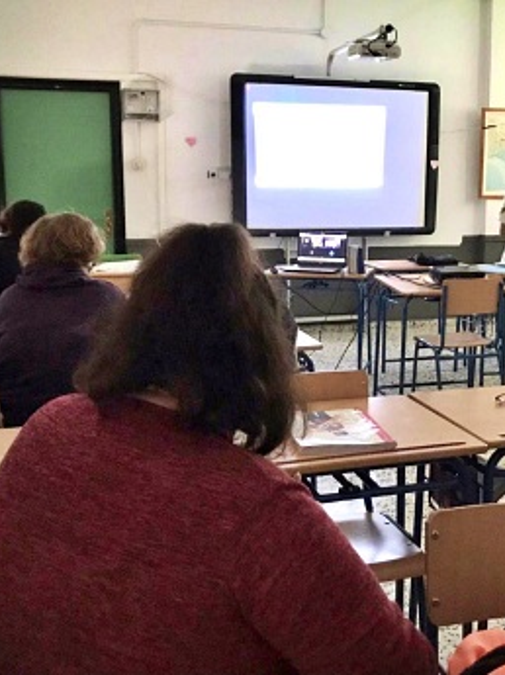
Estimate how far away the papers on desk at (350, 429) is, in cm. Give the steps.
Opposite edges: (292, 437), (386, 432)
True size ≈ 23.8 cm
Size in pixels = √((386 - 292)² + (437 - 432)²) = 94 px
Focal length ≈ 870 px
Distance from the camera = focal length × true size / size in pixels = 870 × 23.8 / 94 = 220.3 cm
